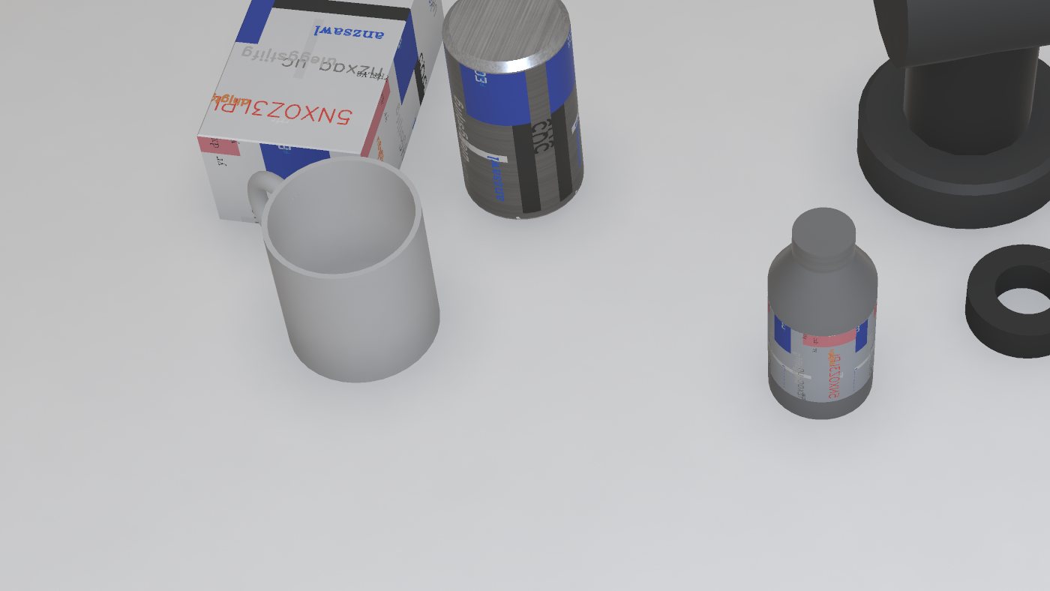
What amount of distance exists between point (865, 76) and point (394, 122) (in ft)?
0.875

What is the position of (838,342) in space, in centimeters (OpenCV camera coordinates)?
(15.1, 2.3, 115.3)

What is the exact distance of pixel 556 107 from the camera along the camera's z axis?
1.240 metres

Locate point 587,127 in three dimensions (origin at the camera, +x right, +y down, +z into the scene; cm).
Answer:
(3.5, -9.4, 134.0)

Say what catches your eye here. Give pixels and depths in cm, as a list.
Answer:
- box (316, 89): 127.8 cm
- mug (343, 238): 126.9 cm

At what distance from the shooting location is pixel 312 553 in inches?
46.34

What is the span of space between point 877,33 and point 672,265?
0.204 m

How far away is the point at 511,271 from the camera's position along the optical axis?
127.9 cm

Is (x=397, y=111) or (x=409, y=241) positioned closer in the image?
(x=409, y=241)

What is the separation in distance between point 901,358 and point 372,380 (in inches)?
10.70

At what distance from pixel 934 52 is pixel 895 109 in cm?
10.4

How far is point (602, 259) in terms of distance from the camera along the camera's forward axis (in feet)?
4.197

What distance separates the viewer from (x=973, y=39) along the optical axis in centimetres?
117.4

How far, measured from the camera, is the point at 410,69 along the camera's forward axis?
1328 mm

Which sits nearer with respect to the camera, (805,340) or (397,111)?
(805,340)

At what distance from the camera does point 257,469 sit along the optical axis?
3.975 feet

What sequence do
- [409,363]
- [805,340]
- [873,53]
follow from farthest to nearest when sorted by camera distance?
[873,53], [409,363], [805,340]

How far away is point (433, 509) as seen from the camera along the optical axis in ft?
3.896
